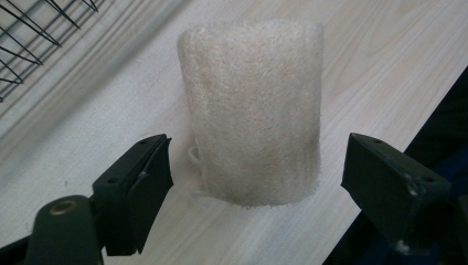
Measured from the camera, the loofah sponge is 9.1 cm away.
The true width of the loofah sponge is 5.6 cm.
